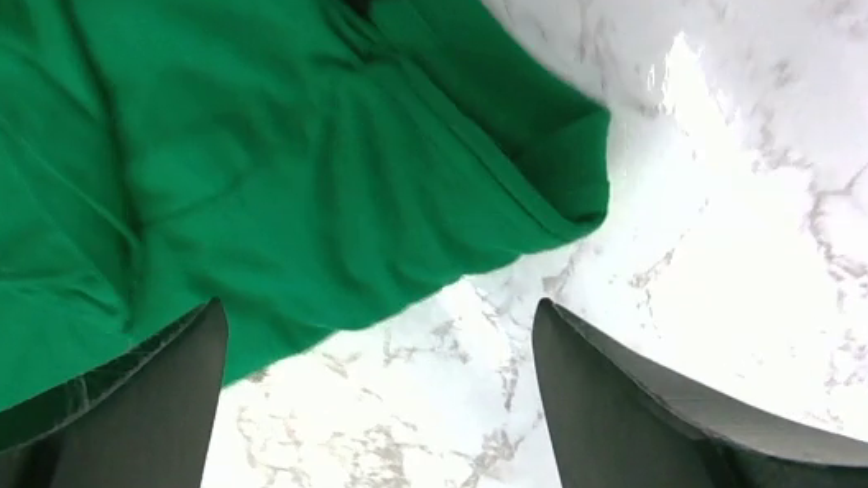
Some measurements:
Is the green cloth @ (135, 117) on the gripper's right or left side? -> left
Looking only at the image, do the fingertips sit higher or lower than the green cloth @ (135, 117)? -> lower
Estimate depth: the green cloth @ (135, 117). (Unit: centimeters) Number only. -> 21.7
